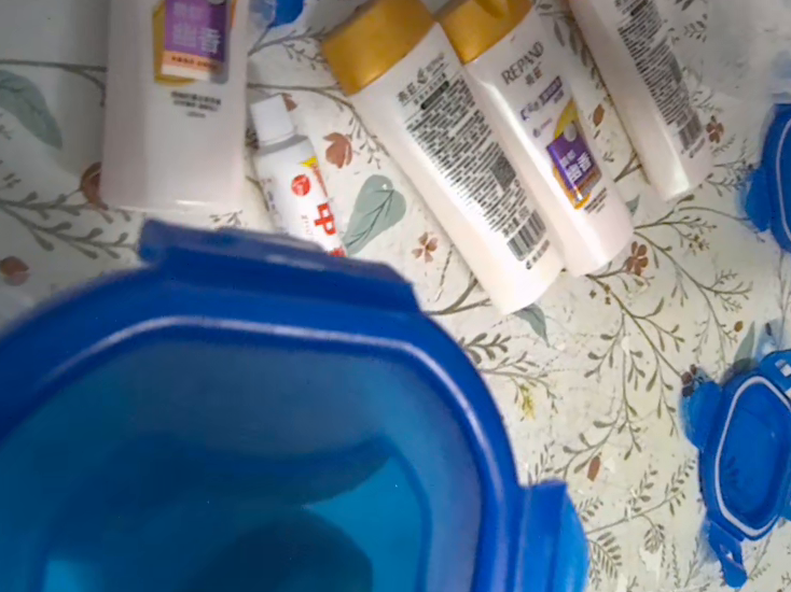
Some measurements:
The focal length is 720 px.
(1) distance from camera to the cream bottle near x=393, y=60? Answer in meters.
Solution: It's about 0.239 meters away.
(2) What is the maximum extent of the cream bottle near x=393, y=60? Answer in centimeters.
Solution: 11.6 centimeters, roughly.
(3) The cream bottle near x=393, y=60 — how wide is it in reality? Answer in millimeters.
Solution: Approximately 34 millimeters.
